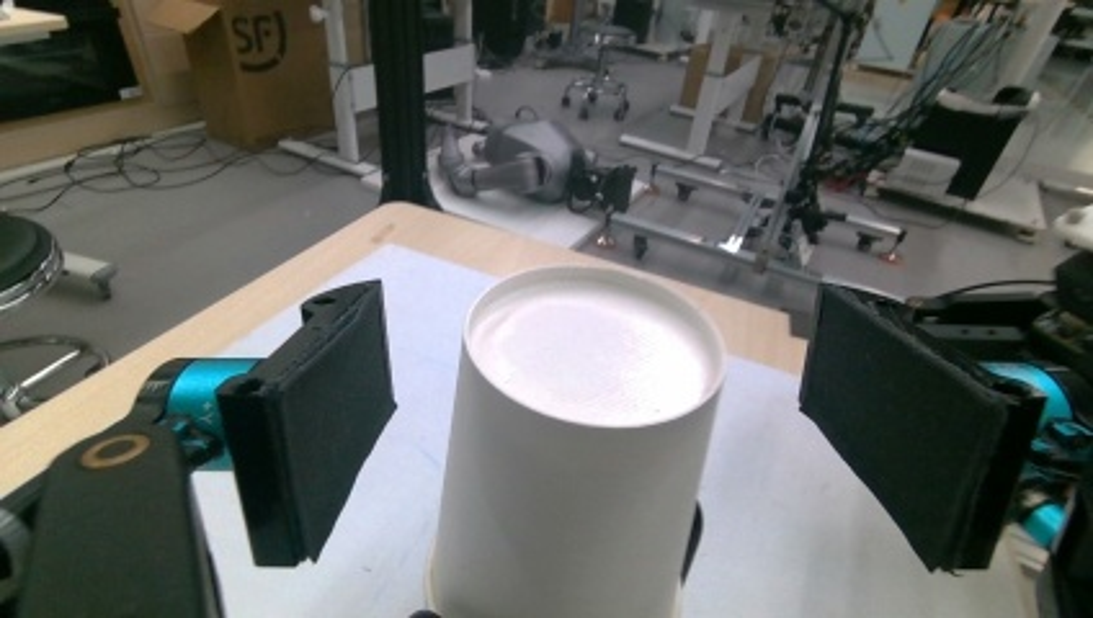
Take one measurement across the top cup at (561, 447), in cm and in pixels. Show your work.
Actual size ≈ 5.5 cm
Edge pixels: (453, 431), (703, 468)
Size in pixels = √((703 - 453)² + (468 - 431)²) = 253 px
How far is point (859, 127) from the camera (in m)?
2.93
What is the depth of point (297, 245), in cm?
169.9
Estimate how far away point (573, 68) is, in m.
3.85
